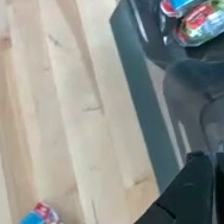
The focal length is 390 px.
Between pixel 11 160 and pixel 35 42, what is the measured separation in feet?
0.45

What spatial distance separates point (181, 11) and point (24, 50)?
0.20m

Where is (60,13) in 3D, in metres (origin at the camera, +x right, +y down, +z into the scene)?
(-0.058, -0.115, 0.470)

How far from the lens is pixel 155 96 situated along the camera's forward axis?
0.39 meters

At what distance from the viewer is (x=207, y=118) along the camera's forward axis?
350 mm

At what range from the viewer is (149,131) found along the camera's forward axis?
0.38 metres

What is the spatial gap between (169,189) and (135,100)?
12.43 inches

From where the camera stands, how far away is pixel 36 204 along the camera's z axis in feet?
1.32

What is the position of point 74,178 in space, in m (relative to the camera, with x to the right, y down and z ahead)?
(-0.035, 0.065, 0.395)

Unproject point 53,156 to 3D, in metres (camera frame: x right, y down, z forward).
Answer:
(-0.057, 0.045, 0.413)

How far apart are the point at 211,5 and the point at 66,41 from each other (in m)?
0.17

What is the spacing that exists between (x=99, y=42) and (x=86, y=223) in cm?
19.0

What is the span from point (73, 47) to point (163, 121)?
0.14 metres

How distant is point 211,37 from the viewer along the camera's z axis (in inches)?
14.26

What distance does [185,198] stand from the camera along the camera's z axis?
75 millimetres

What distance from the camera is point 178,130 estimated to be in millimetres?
355

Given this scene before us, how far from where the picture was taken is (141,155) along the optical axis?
37.3cm

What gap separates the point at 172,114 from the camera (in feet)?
1.16
